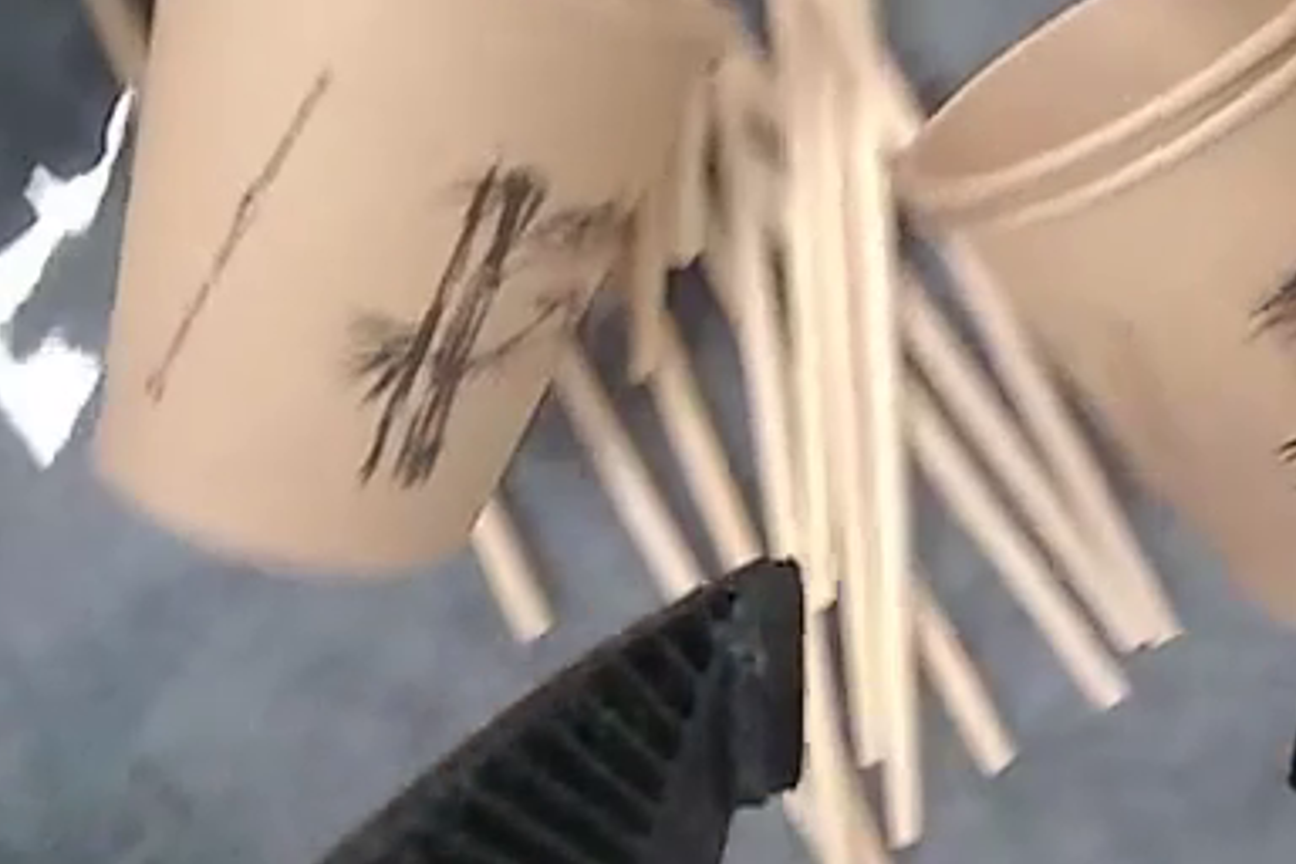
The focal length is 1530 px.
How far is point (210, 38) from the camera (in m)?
0.18
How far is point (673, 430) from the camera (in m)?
0.26
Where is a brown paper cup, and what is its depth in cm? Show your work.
Position in the image: (406, 119)
Endpoints: (138, 155), (577, 320)
Apparent size = √((577 - 138)² + (320 - 155)²) = 469 px
Actual size ≈ 5.8 cm
Distance from the camera = focal length · actual size / apparent size = 1530 · 5.8 / 469 = 18.9 cm
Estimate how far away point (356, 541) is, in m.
0.20
